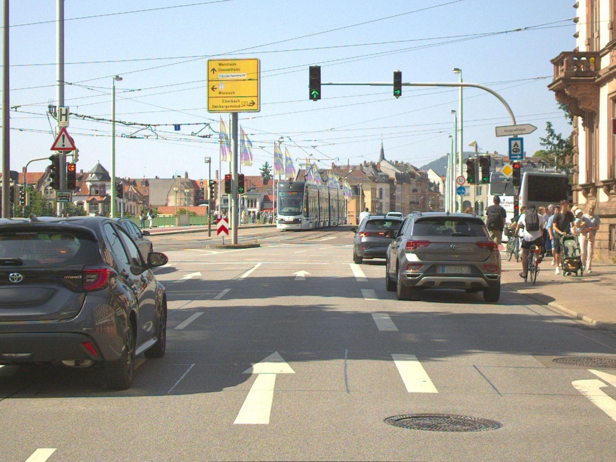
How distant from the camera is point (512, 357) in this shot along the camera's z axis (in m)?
13.9

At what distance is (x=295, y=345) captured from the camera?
14.9m

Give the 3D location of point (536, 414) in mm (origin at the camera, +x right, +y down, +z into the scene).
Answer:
(1727, 1376, 9954)

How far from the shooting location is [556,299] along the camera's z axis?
23309 millimetres

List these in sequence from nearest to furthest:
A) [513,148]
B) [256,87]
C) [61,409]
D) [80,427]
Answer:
1. [80,427]
2. [61,409]
3. [513,148]
4. [256,87]

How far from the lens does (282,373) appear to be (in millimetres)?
12165

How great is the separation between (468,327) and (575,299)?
19.8 ft

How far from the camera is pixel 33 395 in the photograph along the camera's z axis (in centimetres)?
1079

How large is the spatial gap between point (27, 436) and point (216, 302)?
42.6 ft

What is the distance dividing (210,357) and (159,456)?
5520 millimetres

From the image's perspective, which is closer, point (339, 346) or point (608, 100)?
point (339, 346)

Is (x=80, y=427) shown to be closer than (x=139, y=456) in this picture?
No

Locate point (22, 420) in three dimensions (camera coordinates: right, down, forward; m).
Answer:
(-2.04, 1.35, 9.45)

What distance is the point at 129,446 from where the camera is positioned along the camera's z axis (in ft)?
27.5

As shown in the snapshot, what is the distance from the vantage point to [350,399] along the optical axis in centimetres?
1048

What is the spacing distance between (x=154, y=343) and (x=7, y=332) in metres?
2.44

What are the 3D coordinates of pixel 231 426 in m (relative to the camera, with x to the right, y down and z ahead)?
(-0.53, 1.36, 9.27)

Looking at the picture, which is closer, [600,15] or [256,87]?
[600,15]

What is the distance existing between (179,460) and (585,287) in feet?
62.9

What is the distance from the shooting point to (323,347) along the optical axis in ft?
47.9

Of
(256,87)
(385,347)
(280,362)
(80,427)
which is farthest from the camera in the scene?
(256,87)

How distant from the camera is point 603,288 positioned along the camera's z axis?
84.6 feet

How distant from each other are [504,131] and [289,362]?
31893mm
